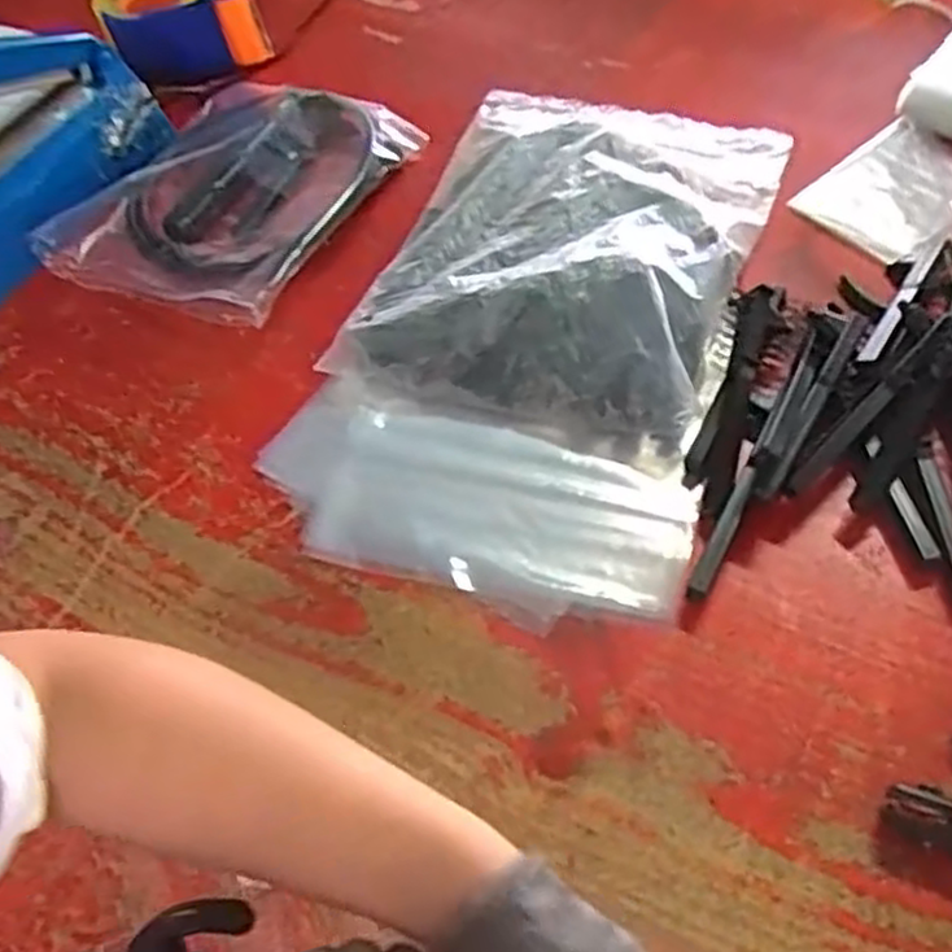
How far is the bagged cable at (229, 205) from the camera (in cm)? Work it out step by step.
Edges: (32, 247), (426, 137)
Real size ~ 35.6 cm
Apparent size = sqrt((426 - 32)**2 + (247 - 137)**2) = 409 px
Focal length ~ 910 px
Depth = focal length * real size / apparent size = 910 * 35.6 / 409 = 79.2 cm
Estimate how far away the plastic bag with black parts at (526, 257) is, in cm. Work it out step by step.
Edges: (351, 311), (695, 419)
Real size ~ 29.2 cm
Apparent size = sqrt((695 - 351)**2 + (419 - 311)**2) = 361 px
Depth = focal length * real size / apparent size = 910 * 29.2 / 361 = 73.6 cm
